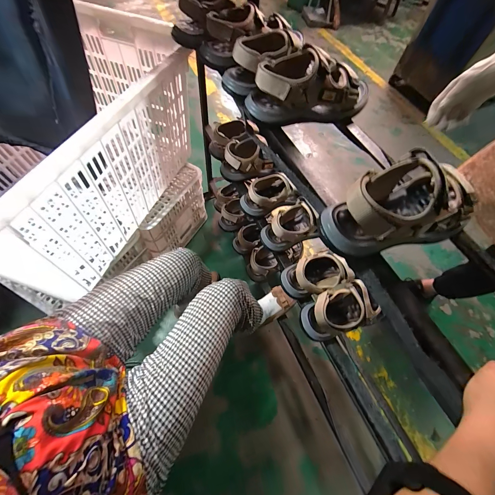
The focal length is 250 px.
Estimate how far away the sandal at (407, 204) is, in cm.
35.8
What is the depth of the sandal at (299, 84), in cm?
49.8
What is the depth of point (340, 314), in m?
0.547
